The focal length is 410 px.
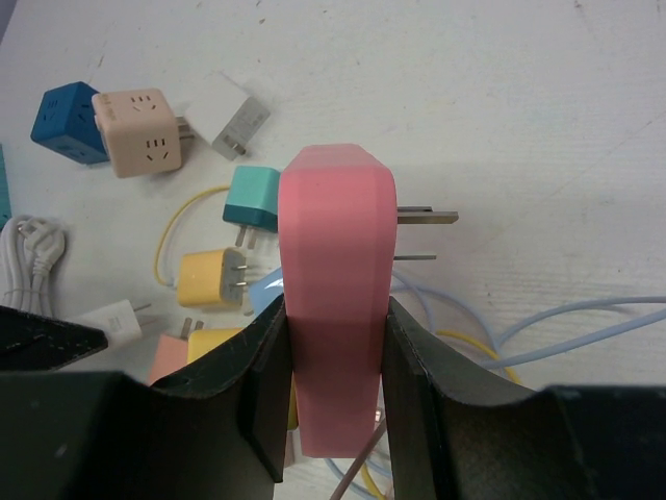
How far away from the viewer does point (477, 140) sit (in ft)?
0.865

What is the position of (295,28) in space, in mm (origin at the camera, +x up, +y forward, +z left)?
(206, 367, 42)

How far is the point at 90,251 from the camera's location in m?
0.412

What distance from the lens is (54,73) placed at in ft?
1.822

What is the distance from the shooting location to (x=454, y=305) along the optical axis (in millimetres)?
242

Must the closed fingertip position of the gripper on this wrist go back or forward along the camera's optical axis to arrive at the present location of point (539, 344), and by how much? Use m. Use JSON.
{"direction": "forward", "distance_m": 0.068}

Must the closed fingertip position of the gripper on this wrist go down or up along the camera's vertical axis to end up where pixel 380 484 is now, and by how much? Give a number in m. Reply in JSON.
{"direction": "down", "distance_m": 0.113}

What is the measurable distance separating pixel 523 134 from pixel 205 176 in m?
0.261

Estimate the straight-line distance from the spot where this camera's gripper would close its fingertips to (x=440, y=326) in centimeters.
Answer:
11.3

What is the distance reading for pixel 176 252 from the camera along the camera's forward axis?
14.06 inches

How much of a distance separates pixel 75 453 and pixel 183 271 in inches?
11.52

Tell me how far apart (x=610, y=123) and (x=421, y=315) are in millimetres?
154

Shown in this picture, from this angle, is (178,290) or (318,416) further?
(178,290)

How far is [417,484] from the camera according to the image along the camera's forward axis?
7.4 cm

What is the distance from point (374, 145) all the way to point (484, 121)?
0.077 m

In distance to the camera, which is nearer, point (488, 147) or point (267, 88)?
point (488, 147)

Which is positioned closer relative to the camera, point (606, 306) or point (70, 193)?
point (606, 306)

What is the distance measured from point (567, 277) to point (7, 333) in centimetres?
33.1

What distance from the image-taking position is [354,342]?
0.123 metres

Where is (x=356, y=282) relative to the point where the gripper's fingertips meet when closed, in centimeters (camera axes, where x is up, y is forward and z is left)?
(1.1, -4.1, -0.5)

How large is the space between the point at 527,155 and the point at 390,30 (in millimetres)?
155

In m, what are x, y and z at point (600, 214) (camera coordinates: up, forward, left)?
(0.023, 0.221, -0.142)

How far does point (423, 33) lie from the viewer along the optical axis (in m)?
0.305

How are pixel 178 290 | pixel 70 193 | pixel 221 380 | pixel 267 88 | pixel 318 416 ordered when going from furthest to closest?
pixel 70 193, pixel 267 88, pixel 178 290, pixel 318 416, pixel 221 380

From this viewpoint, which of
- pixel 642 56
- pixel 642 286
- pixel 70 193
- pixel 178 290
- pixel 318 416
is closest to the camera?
pixel 318 416

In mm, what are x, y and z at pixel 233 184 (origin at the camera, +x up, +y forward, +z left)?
(54, 309, 81)

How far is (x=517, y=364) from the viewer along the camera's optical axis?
21.9 cm
